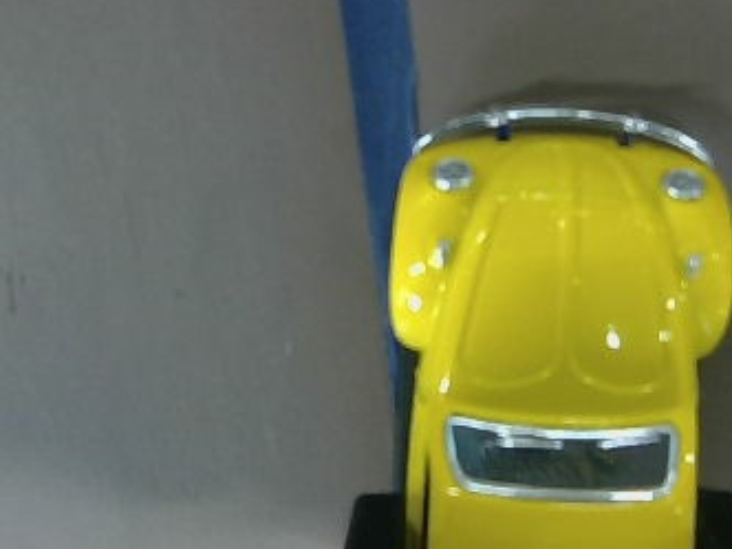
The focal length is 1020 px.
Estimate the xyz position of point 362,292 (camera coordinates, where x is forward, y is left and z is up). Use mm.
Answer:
(164, 0, -3)

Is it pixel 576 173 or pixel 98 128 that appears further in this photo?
pixel 98 128

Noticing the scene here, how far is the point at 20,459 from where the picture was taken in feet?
0.58

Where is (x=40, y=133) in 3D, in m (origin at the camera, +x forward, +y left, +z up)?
(0.161, 0.050, 0.022)

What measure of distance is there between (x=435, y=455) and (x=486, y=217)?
31 millimetres

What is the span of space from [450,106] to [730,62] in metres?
0.04

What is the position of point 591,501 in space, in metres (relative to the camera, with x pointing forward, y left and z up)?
(0.125, -0.028, -0.028)

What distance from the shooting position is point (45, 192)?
6.46 inches

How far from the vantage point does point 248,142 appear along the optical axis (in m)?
0.16

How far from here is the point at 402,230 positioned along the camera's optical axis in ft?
0.45

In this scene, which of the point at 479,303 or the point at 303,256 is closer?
the point at 479,303

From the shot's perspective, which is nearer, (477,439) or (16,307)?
(477,439)

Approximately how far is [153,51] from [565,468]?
0.09 metres

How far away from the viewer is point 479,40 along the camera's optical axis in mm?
152

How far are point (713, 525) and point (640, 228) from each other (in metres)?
0.04

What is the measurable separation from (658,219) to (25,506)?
0.12m

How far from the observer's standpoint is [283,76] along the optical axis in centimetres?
15.6

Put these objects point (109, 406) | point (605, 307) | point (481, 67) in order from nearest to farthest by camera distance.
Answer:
point (605, 307) < point (481, 67) < point (109, 406)

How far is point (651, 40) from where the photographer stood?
149 millimetres

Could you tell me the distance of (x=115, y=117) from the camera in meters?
0.16

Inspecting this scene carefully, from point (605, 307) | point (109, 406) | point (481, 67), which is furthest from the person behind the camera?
point (109, 406)

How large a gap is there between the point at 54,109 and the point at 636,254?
0.299ft

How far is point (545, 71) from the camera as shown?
5.98 inches
